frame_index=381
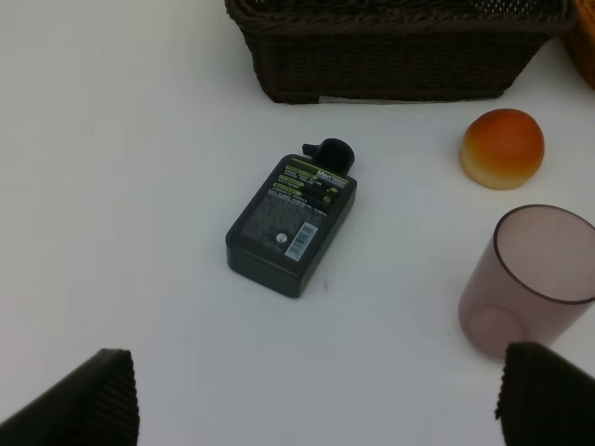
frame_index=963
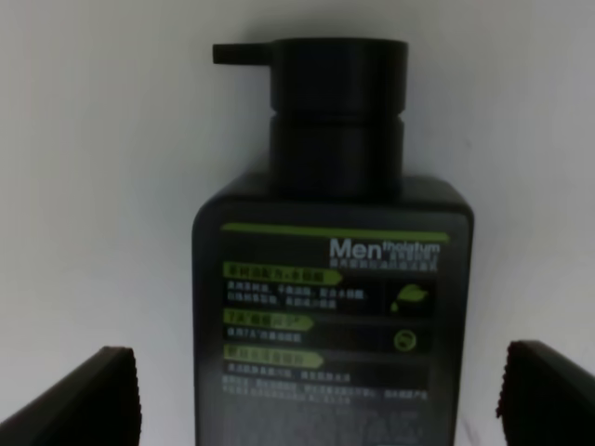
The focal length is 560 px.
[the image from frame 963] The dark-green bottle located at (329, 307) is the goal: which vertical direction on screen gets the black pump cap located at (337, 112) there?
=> Down
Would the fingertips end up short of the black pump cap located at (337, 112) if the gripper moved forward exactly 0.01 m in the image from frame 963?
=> Yep
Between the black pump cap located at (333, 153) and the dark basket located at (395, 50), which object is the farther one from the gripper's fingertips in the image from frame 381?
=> The dark basket
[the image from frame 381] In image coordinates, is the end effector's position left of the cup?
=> Yep
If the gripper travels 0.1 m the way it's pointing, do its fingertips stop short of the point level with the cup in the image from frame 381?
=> Yep
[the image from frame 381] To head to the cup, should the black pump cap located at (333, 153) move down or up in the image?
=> Down
